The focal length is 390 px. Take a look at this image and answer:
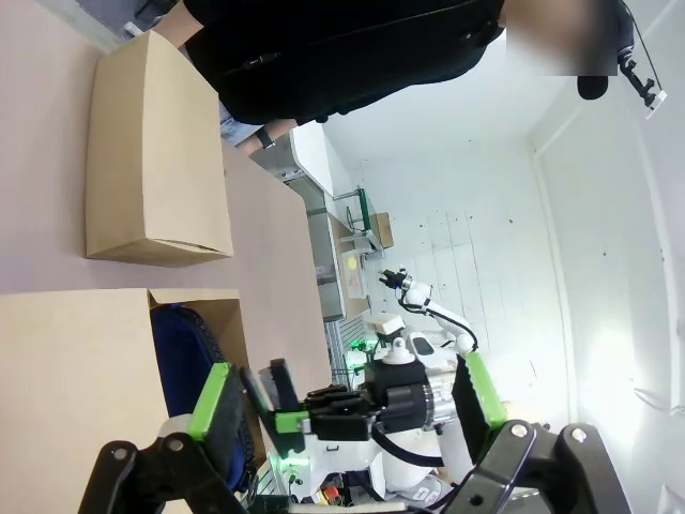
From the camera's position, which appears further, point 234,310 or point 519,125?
point 519,125

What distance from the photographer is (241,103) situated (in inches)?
28.84

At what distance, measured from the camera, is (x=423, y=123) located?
2.885 meters

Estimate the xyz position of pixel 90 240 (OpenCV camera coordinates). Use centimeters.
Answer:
(-24.8, -2.2, 32.6)

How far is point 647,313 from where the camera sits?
71.68 inches

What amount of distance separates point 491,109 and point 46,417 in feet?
10.332

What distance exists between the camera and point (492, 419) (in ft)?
0.323

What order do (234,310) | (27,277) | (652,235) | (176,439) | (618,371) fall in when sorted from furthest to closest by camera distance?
(618,371)
(652,235)
(234,310)
(27,277)
(176,439)

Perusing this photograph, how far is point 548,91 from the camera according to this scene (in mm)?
2462

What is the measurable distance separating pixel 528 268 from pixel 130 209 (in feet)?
10.860

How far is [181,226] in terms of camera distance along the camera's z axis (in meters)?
0.367

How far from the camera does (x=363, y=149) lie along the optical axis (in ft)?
10.531

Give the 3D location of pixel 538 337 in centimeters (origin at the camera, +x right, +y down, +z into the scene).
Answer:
(169.8, 64.9, 302.3)

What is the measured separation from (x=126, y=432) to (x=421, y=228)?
3173mm

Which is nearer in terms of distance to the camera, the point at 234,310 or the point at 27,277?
the point at 27,277

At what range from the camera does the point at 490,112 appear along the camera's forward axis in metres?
2.768

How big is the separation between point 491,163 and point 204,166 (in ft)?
10.694

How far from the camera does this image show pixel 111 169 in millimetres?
322

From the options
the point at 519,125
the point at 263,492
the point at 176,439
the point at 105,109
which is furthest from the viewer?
the point at 519,125

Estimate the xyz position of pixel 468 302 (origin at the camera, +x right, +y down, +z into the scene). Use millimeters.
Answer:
(1063, 336, 3156)

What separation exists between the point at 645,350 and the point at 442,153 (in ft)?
7.649

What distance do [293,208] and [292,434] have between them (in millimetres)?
756

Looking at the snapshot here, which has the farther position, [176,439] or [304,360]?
[304,360]
